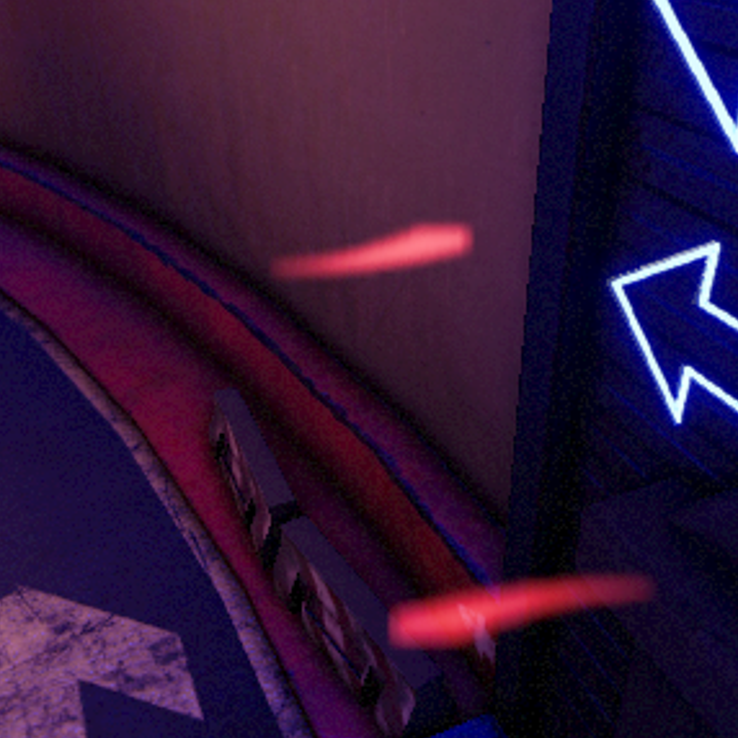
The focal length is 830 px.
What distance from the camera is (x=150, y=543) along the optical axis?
10011mm

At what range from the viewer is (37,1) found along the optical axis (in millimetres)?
15076

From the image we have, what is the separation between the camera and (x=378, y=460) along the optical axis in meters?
9.06

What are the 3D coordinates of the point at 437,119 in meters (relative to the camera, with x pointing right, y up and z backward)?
(0.62, 2.12, -7.19)

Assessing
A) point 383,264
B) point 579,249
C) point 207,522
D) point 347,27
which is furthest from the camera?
point 207,522

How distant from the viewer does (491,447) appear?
7754 millimetres

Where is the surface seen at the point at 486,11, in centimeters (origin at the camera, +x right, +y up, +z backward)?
(89, 261, -614)

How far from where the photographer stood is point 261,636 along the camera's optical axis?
873 centimetres

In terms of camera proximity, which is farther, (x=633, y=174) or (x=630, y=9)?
(x=633, y=174)

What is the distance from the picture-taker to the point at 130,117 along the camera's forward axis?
557 inches

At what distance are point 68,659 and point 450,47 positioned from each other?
6944 millimetres

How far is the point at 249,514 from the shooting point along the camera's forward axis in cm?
973

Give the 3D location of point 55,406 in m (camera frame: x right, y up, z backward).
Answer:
(-4.54, -0.59, -12.57)

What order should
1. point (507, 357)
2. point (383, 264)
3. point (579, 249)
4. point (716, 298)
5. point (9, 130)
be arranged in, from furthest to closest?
point (9, 130)
point (383, 264)
point (507, 357)
point (579, 249)
point (716, 298)

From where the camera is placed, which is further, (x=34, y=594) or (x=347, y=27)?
(x=34, y=594)

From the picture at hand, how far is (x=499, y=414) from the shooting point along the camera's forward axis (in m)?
7.45

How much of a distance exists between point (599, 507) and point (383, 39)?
5.18m

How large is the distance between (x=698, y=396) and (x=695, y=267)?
67 cm

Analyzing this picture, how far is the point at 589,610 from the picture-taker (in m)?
5.63

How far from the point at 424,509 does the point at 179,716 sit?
307 cm

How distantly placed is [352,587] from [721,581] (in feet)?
15.6

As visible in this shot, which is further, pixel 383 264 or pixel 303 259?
pixel 303 259

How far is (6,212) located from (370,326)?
475 inches
